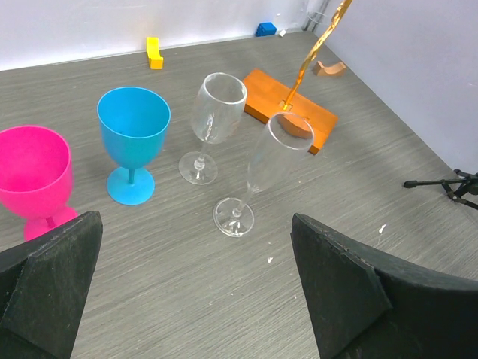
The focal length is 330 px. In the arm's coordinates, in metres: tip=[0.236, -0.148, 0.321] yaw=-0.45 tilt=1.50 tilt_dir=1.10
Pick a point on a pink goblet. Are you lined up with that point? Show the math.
Pink goblet: at (25, 172)
Going straight down, the gripper lands at: (148, 341)
Offset right in the picture ~ -0.166 m
Offset up in the picture ~ 0.157 m
Picture right, in the arm's axes = (cos(yaw), sin(yaw)) = (cos(-0.45), sin(-0.45)) = (0.900, -0.435)
Picture up, in the arm's axes = (-sin(yaw), cos(yaw)) = (0.435, 0.900)
Move = offset right * picture right + offset up * picture up = -0.166 * (0.900, -0.435) + 0.157 * (0.435, 0.900) = (-0.081, 0.214) m
Goal = tip + move = (0.236, -0.148) + (-0.081, 0.214) = (0.155, 0.066) m
Distance to move = sqrt((-0.081)**2 + 0.214**2) = 0.229 m
Lined up (within 0.02 m)? 0.229 >= 0.02, so no
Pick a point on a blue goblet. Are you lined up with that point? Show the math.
Blue goblet: at (134, 111)
Going straight down, the gripper lands at: (148, 341)
Offset right in the picture ~ -0.051 m
Offset up in the picture ~ 0.251 m
Picture right, in the arm's axes = (cos(yaw), sin(yaw)) = (cos(-0.45), sin(-0.45)) = (0.900, -0.435)
Picture up, in the arm's axes = (-sin(yaw), cos(yaw)) = (0.435, 0.900)
Move = offset right * picture right + offset up * picture up = -0.051 * (0.900, -0.435) + 0.251 * (0.435, 0.900) = (0.063, 0.248) m
Goal = tip + move = (0.236, -0.148) + (0.063, 0.248) = (0.299, 0.100) m
Distance to move = sqrt(0.063**2 + 0.248**2) = 0.256 m
Lined up (within 0.02 m)? 0.256 >= 0.02, so no
